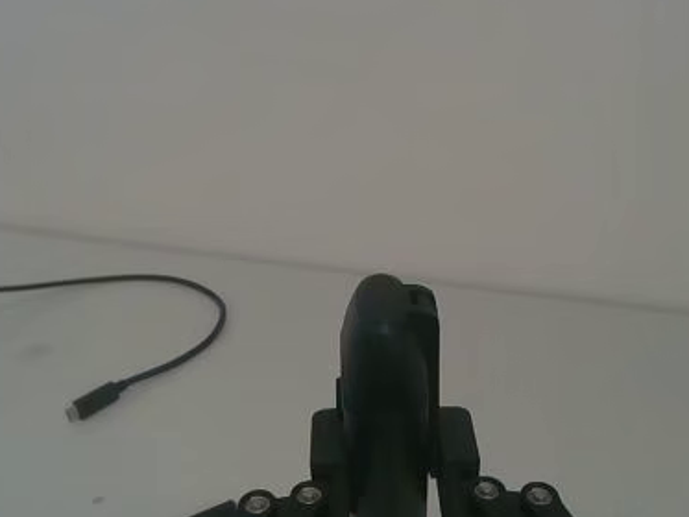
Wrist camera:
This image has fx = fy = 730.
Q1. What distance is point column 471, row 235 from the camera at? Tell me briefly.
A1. Somewhere near 717 millimetres.

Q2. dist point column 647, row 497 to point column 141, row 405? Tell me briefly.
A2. Close to 344 millimetres.

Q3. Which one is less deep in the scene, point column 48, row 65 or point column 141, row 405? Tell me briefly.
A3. The closer one is point column 141, row 405.

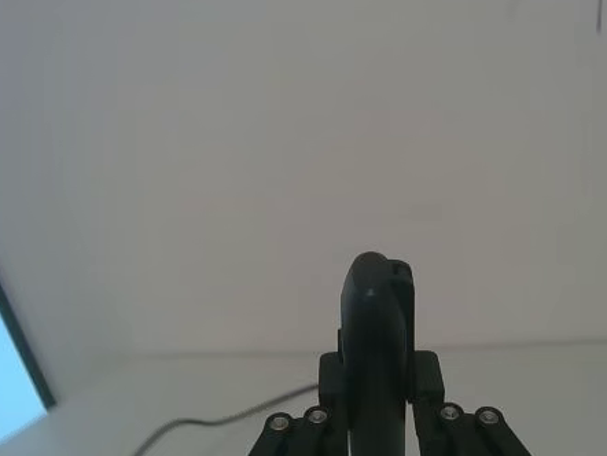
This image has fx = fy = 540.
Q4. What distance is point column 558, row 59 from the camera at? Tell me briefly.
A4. Somewhere near 582 millimetres.

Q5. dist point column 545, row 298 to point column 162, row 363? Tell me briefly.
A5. Close to 606 millimetres.

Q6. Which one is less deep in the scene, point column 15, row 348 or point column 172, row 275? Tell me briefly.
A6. The closer one is point column 172, row 275.

